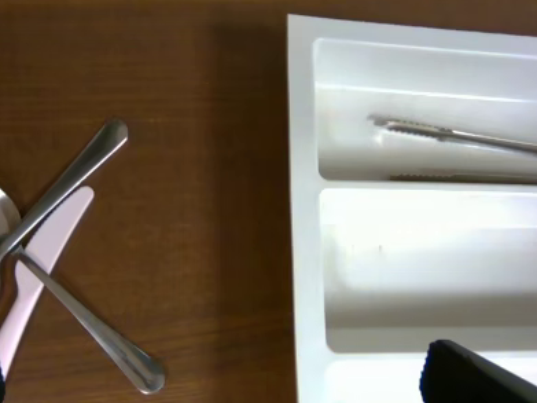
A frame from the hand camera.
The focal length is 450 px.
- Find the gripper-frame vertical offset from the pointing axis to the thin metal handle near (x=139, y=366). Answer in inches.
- You'd move 5.6 in down.
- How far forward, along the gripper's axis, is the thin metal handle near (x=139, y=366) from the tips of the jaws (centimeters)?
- 14.0 cm in the pointing direction.
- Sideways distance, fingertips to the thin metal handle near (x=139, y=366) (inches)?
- 1.9 in to the left.
